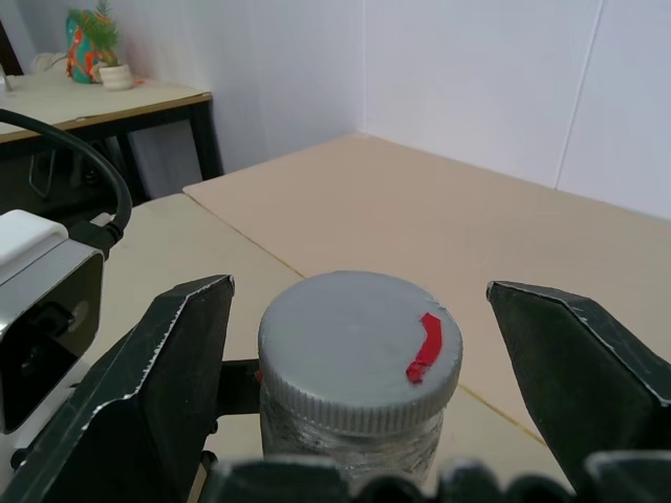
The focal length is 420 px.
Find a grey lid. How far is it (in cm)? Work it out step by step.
Position in the image: (341, 335)
Edge pixels: (259, 353), (461, 353)
Size in the image = 461 - 259 = 202 px
Actual size ≈ 4.1 cm
Distance from the camera = focal length * actual size / size in the image = 420 * 4.1 / 202 = 8.5 cm
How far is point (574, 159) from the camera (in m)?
0.549
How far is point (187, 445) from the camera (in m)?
0.069
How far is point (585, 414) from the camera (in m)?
0.069
